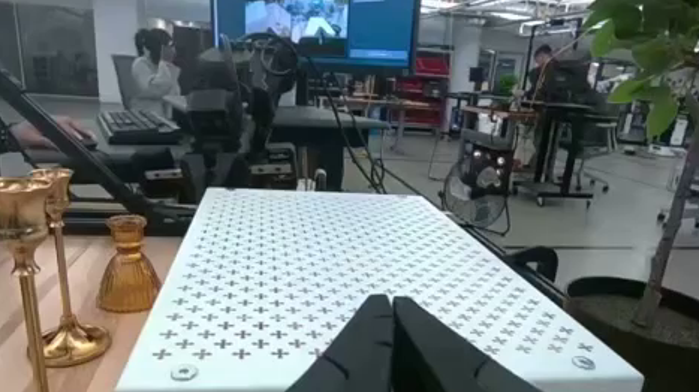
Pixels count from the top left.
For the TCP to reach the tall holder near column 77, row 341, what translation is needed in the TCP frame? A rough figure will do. left by 25 cm, down by 18 cm and forward by 27 cm
